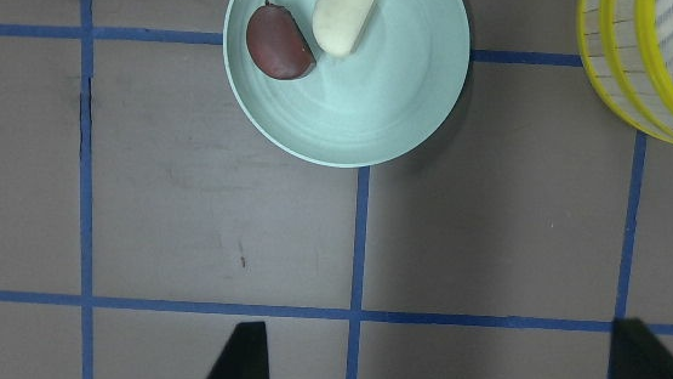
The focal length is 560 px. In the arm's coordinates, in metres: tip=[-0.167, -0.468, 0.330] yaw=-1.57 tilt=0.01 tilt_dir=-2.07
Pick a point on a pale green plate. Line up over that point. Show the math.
Pale green plate: pixel (370, 105)
Going straight down, the gripper lands at: (402, 155)
Gap right in the image ≈ -0.027 m
Gap up in the image ≈ 0.044 m
Image right, in the arm's axes = (cos(yaw), sin(yaw)) = (cos(-1.57), sin(-1.57)) = (0.001, -1.000)
Image up, in the arm's axes = (-sin(yaw), cos(yaw)) = (1.000, 0.001)
Move = gap right × image right + gap up × image up = -0.027 × (0.001, -1.000) + 0.044 × (1.000, 0.001) = (0.044, 0.027) m
Target = tip + move = (-0.167, -0.468) + (0.044, 0.027) = (-0.123, -0.441) m
Length of the move = √(0.044² + 0.027²) = 0.052 m
Already lined up (within 0.02 m)? 0.052 ≥ 0.02, so no
